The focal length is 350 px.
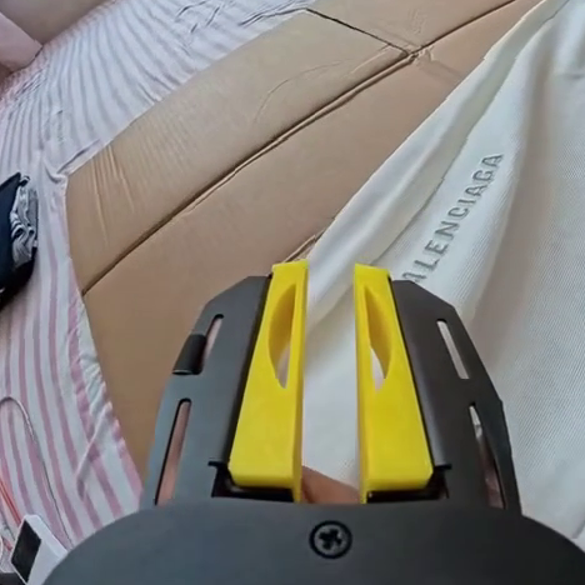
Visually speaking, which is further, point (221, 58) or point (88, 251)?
point (221, 58)

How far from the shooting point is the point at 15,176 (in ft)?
1.805

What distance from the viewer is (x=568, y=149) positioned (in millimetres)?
254

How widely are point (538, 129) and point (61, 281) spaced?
1.995 feet

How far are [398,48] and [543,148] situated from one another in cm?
25.1

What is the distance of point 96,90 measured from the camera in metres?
0.687

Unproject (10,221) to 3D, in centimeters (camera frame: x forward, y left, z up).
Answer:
(47.7, 47.5, 10.8)

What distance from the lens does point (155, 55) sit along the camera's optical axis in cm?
65.6

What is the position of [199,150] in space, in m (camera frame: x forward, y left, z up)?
(0.419, 0.121, 0.178)

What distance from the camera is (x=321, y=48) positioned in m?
0.433

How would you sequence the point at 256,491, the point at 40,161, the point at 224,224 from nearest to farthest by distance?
the point at 256,491, the point at 224,224, the point at 40,161

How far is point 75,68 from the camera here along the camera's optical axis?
2.793ft

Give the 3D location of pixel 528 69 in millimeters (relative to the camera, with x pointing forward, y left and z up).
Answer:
(303, -275, 262)

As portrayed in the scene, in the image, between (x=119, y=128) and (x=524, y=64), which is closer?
(x=524, y=64)

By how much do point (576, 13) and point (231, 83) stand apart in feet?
1.772

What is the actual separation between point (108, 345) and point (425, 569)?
38.0 cm

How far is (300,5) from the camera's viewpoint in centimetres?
55.3

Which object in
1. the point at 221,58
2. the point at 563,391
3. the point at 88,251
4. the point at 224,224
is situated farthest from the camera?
the point at 221,58

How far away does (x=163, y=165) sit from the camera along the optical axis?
0.432 m

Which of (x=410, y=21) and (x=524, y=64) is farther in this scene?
(x=410, y=21)

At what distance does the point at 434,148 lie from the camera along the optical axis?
0.302m

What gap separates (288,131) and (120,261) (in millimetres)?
248

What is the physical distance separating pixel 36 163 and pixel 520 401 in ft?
3.034
